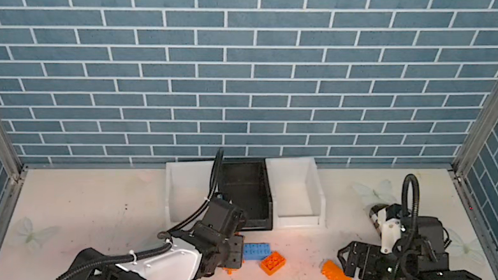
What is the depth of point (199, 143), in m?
1.220
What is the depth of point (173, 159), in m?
1.255
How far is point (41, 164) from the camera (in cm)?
126.0
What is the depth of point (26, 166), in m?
1.267
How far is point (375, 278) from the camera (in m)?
0.844
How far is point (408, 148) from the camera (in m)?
1.230
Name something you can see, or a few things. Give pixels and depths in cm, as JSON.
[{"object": "orange lego near bins", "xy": [271, 264], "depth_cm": 103.0}]
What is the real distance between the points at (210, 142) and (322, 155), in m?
0.303
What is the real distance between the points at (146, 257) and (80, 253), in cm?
9.4
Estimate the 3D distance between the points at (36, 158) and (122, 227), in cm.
35.3
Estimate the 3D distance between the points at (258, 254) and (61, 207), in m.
0.495
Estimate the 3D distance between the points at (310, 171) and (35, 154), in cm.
72.0
